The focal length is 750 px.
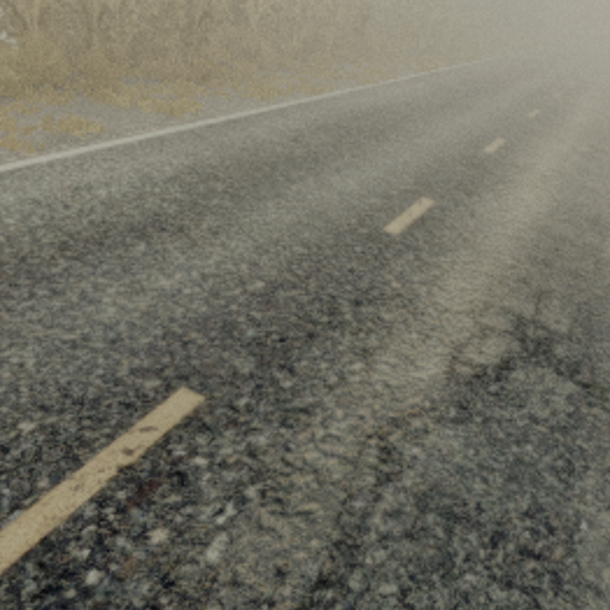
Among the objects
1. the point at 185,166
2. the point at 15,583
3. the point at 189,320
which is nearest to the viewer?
the point at 15,583

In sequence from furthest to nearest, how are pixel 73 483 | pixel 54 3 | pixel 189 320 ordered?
1. pixel 54 3
2. pixel 189 320
3. pixel 73 483

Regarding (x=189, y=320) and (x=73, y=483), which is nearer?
(x=73, y=483)

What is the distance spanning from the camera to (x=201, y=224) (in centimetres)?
750

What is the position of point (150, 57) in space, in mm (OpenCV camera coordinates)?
(-2654, -4447, 14237)

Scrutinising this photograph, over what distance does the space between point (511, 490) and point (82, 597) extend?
2.56 meters

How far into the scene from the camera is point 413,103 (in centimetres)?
1642

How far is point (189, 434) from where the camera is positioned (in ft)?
14.7

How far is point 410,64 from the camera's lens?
2431 cm

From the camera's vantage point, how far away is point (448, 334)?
20.8ft

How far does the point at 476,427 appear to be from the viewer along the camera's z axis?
513 centimetres

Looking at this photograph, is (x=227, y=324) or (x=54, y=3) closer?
(x=227, y=324)

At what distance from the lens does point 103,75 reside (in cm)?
1218

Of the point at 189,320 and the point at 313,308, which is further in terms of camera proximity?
the point at 313,308

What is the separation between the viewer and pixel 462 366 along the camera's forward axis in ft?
19.3

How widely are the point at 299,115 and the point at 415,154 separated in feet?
7.51

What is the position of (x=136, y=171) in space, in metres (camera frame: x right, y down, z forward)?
(-1.78, -1.46, 8.68)

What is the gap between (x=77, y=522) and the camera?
3.74 metres

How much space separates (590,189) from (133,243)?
8.93 meters

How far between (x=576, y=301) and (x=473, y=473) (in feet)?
12.5

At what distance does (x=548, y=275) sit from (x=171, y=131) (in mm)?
5470

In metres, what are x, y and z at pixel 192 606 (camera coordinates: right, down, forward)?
(-0.48, 1.35, 3.40)

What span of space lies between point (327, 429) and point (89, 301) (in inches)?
82.4
